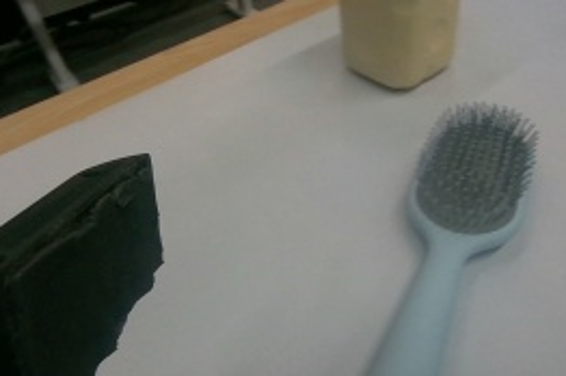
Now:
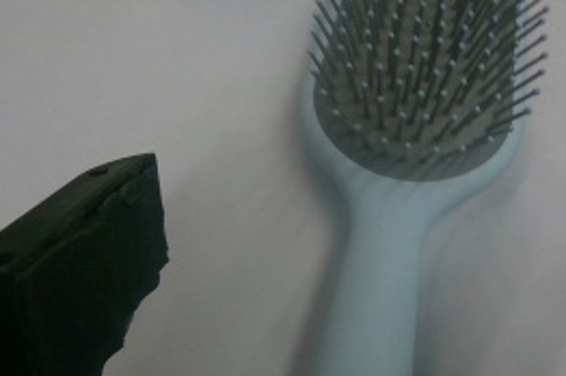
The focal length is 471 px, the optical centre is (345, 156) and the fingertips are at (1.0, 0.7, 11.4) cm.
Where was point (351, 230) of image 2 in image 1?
[425, 260]
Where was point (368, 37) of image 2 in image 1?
[445, 164]
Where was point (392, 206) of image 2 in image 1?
[447, 244]
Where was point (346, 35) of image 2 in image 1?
[435, 162]
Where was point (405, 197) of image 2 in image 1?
[455, 241]
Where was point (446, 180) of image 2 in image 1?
[478, 234]
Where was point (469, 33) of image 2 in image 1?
[496, 164]
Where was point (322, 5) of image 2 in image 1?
[424, 150]
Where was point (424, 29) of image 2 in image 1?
[473, 161]
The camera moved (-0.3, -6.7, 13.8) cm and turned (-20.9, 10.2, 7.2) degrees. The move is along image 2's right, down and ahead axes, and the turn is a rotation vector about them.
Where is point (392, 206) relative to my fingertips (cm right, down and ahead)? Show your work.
Match in image 1: (447, 244)
Lens distortion: small
Without the rotation = (447, 244) rotated by (20.9, -10.2, -7.2) degrees = (360, 62)
Disparity in y = 62 - 206 = -144 px
Pixels from centre = 62 - 156 = -94 px
Depth = (focal length · move down - pixels from centre · move ahead) / disparity = (471 · (-6.7) - (-94) · 13.8) / (-144) = (-3155.7 - (-1297.2)) / (-144) = -1858.5 / (-144) = 12.9 cm
Right of the camera = (x - centre x) · depth / focal length = (392 - 345) · 12.9 / 471 = 1.3 cm
Down from the camera = (y - centre y) · depth / focal length = (206 - 156) · 12.9 / 471 = 1.4 cm
From the fingertips = (right, down, depth) - fingertips = (1.3, 1.4, 12.9) - (1.0, 0.7, 11.4) = (0.3, 0.7, 1.5) cm
If I closed now, would that point be between the fingertips? maybe
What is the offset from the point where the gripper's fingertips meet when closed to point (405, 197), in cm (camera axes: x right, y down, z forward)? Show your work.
Match in image 1: (455, 241)
Lens distortion: small
Without the rotation = (455, 241) rotated by (20.9, -10.2, -7.2) degrees = (368, 58)
Disparity in y = 58 - 197 = -139 px
Pixels from centre = 58 - 156 = -98 px
Depth = (focal length · move down - pixels from centre · move ahead) / disparity = (471 · (-6.7) - (-98) · 13.8) / (-139) = (-3155.7 - (-1352.4)) / (-139) = -1803.3 / (-139) = 13.0 cm
Right of the camera = (x - centre x) · depth / focal length = (405 - 345) · 13.0 / 471 = 1.7 cm
Down from the camera = (y - centre y) · depth / focal length = (197 - 156) · 13.0 / 471 = 1.1 cm
From the fingertips = (right, down, depth) - fingertips = (1.7, 1.1, 13.0) - (1.0, 0.7, 11.4) = (0.7, 0.4, 1.6) cm
If I closed now, would that point be between the fingertips? maybe
